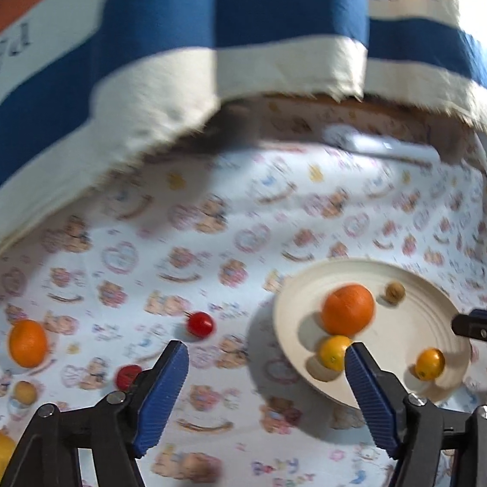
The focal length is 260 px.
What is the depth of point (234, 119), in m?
0.218
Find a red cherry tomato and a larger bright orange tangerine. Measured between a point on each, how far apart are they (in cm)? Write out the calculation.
Red cherry tomato: pixel (200, 323), depth ≈ 23.0 cm
Larger bright orange tangerine: pixel (347, 311), depth ≈ 20.7 cm
Difference across the image ≈ 12.7 cm
Depth difference = 23.0 − 20.7 = 2.3 cm
Straight-line distance = √(difference across the image² + depth difference²) = √(12.7² + 2.3²) = 12.9 cm
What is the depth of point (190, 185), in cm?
21.2
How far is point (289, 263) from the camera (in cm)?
30.0
